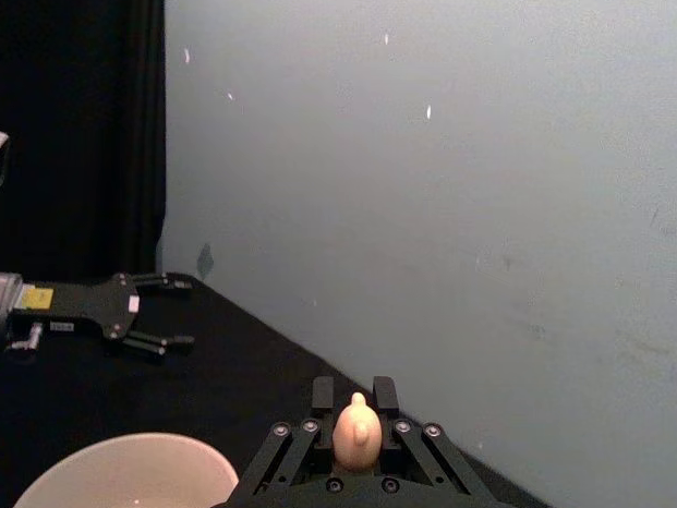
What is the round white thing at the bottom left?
It looks like a white bowl, only partly in view.
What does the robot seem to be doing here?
Holding a small object near a bowl
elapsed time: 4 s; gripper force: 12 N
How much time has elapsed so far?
4 seconds have elapsed.
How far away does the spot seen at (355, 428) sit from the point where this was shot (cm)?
I'd say 13.1 cm.
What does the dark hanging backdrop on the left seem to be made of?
Black fabric
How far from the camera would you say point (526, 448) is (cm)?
I'd estimate 43.3 cm.
